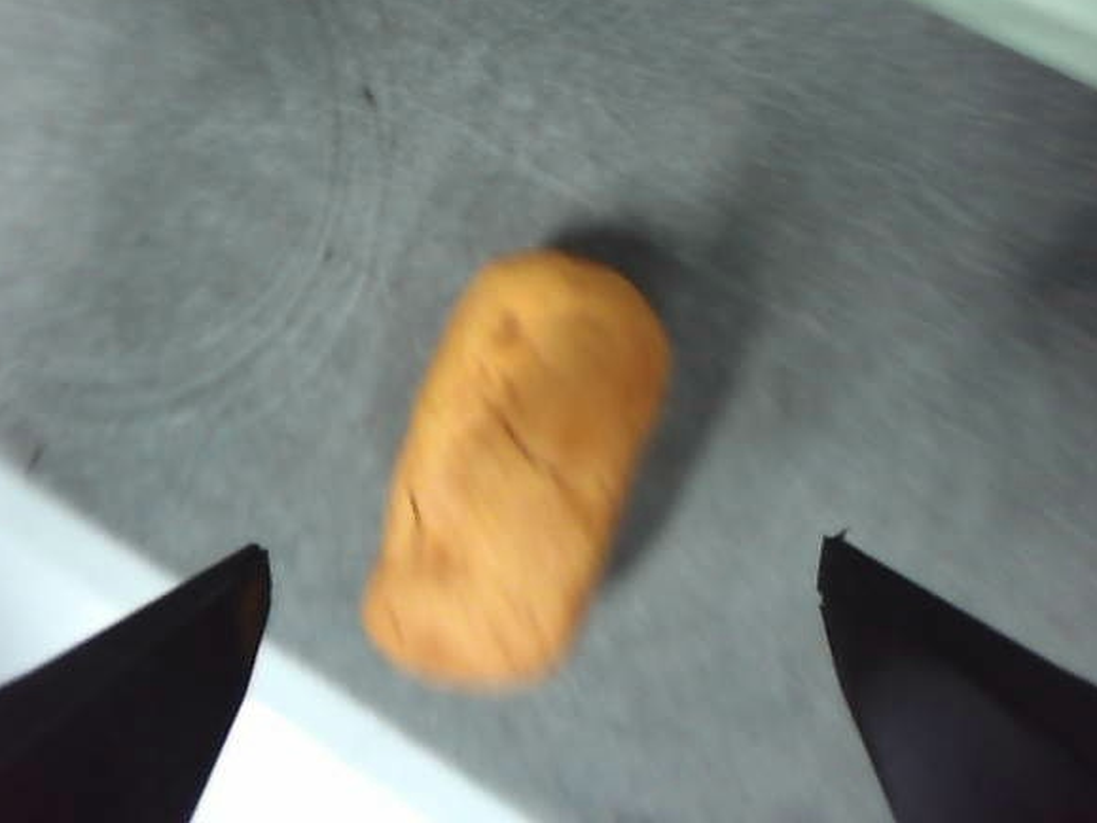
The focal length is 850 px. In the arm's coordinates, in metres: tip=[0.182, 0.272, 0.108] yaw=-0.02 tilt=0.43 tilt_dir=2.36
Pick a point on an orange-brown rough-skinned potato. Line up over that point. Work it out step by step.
Orange-brown rough-skinned potato: pixel (548, 376)
Where the gripper would land: (614, 505)
Error right in the image ≈ -0.013 m
Error up in the image ≈ 0.025 m
Image right, in the arm's axes = (cos(yaw), sin(yaw)) = (cos(-0.02), sin(-0.02)) = (1.000, -0.020)
Image up, in the arm's axes = (-sin(yaw), cos(yaw)) = (0.020, 1.000)
Move = error right × image right + error up × image up = -0.013 × (1.000, -0.020) + 0.025 × (0.020, 1.000) = (-0.012, 0.025) m
New position = tip + move = (0.182, 0.272) + (-0.012, 0.025) = (0.170, 0.297) m
Length of the move = √((-0.012)² + 0.025²) = 0.028 m
Already lined up (within 0.02 m)? 0.028 ≥ 0.02, so no
